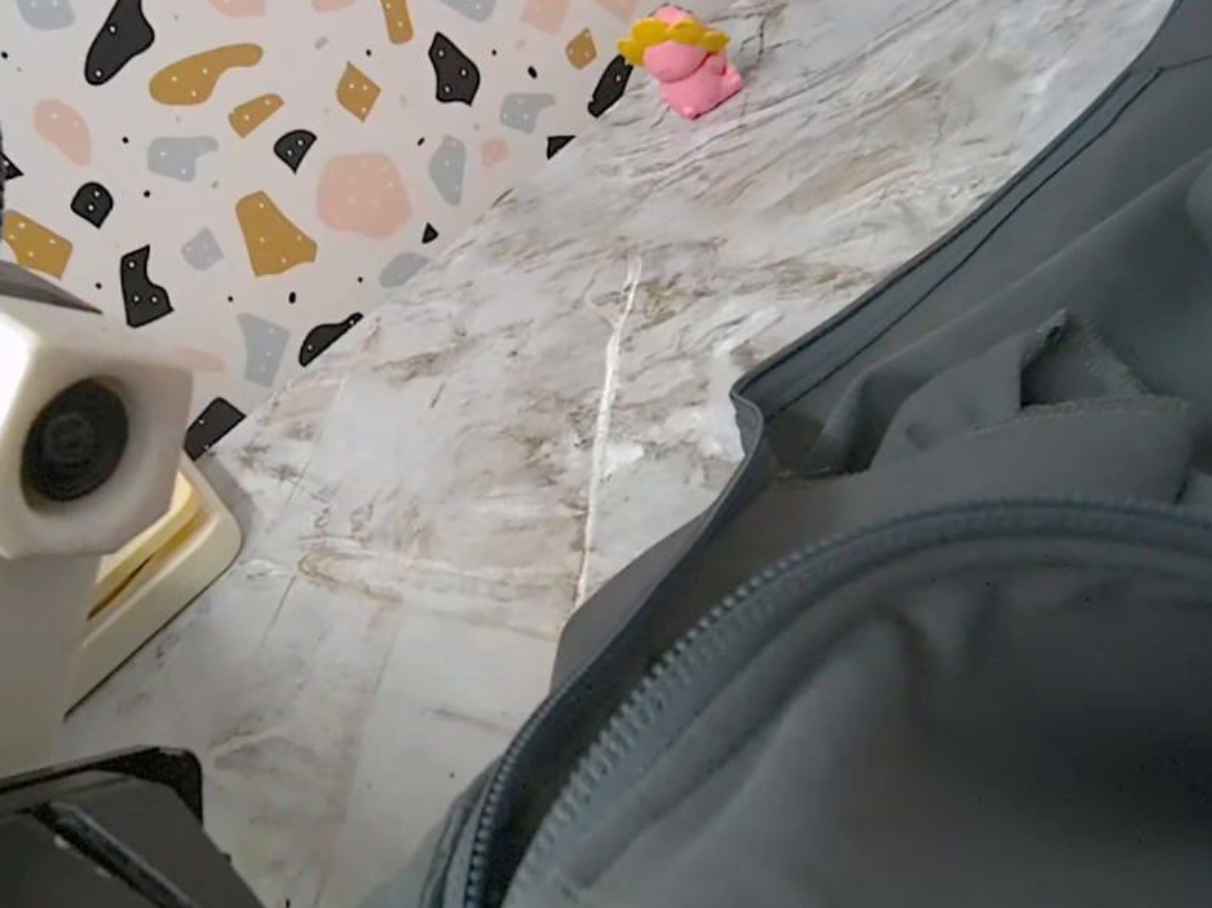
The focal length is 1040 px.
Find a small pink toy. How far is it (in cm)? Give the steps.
Pixel: (682, 48)
Edges: (647, 19), (727, 100)
Size in the image = sqrt((727 - 647)^2 + (100 - 19)^2) = 114 px
Actual size: about 6.0 cm
Distance from the camera = focal length * actual size / size in the image = 1040 * 6.0 / 114 = 54.7 cm
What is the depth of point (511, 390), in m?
0.48
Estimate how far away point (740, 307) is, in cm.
43.5
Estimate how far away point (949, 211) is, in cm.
41.1
